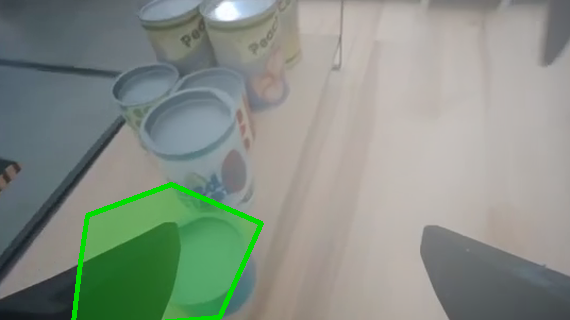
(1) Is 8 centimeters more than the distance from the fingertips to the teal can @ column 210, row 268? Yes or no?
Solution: No
